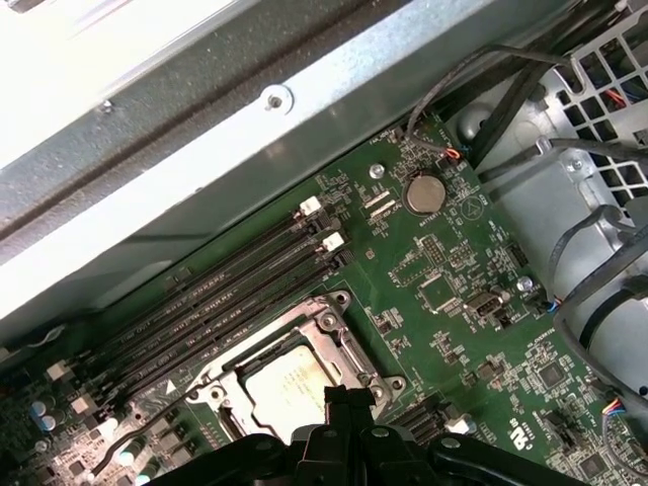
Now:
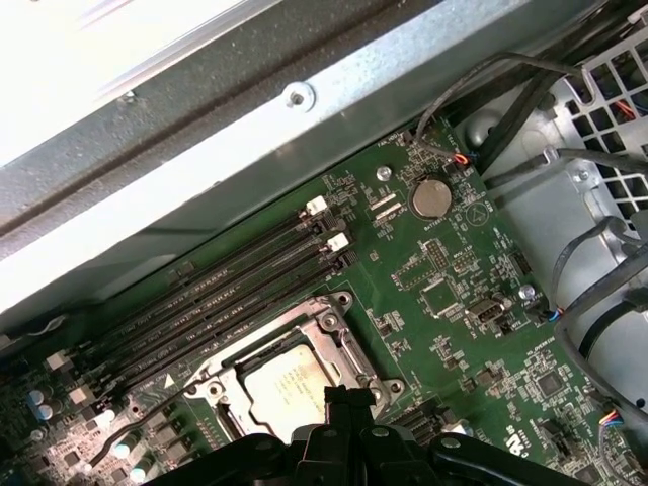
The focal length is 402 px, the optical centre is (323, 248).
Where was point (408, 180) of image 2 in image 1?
[401, 177]
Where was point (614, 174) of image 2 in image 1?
[607, 163]
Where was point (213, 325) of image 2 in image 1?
[212, 329]
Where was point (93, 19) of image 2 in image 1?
[81, 29]
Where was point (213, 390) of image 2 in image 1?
[214, 394]
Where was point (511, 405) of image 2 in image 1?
[514, 398]
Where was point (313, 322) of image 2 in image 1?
[312, 322]
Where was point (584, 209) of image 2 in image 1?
[579, 198]
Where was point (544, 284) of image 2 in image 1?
[541, 275]
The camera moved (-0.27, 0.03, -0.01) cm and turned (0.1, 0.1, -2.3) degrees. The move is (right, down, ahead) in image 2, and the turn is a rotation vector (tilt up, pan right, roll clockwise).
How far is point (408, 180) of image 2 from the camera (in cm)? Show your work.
Match in image 1: (401, 177)
Lens distortion: small
Without the rotation = (401, 177) rotated by (-0.1, -0.1, 2.3) degrees = (403, 181)
Disparity in x = 403 - 408 = -5 px, too small to triangulate
Depth ≈ 21.2 cm
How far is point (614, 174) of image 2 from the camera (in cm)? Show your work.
Match in image 1: (607, 163)
Lens distortion: small
Without the rotation = (607, 163) rotated by (-0.1, -0.1, 2.3) degrees = (609, 175)
Disparity in x = 609 - 614 = -5 px, too small to triangulate
Depth ≈ 21.3 cm
